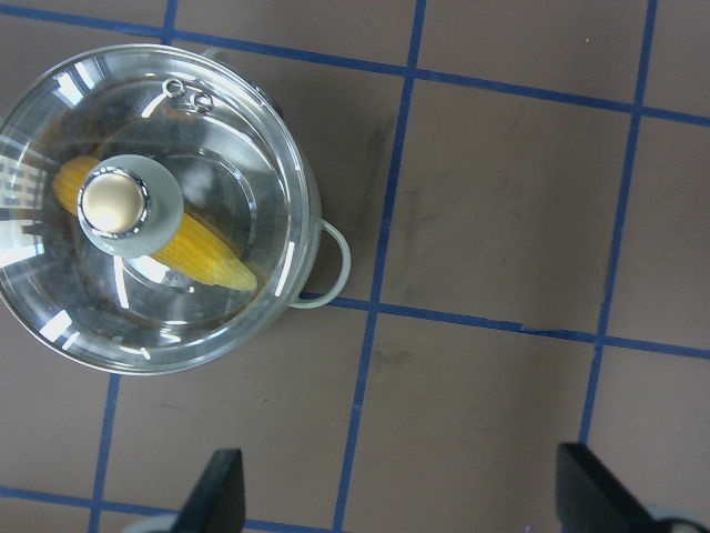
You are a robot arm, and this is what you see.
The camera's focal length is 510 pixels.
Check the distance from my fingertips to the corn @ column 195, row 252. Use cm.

30.2

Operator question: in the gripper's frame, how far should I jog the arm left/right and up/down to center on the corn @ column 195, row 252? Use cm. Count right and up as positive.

[-14.4, 4.6]

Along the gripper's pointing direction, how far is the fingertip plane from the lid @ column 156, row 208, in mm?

177

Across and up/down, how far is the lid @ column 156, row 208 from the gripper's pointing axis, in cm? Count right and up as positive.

[-14.1, 8.0]

